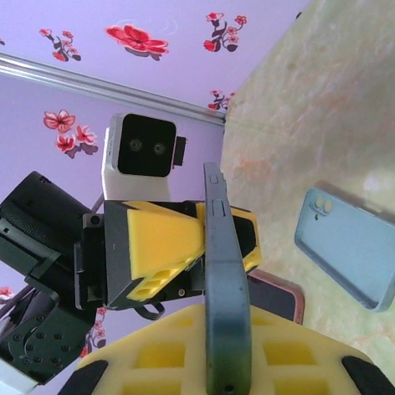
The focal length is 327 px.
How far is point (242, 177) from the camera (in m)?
0.620
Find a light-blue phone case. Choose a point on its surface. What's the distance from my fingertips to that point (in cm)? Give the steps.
Where the fingertips would meet: at (224, 322), depth ≈ 9.3 cm
Light-blue phone case: at (354, 253), depth ≈ 30.1 cm
Ahead = object depth - fingertip depth = 30.1 - 9.3 = 20.8 cm
Right of the fingertips ≈ 12.5 cm
Down from the fingertips ≈ 1.8 cm
Distance = √(ahead² + right² + down²) = √(20.8² + 12.5² + 1.8²) = 24.3 cm
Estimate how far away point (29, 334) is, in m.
0.262
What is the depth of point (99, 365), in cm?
6.2
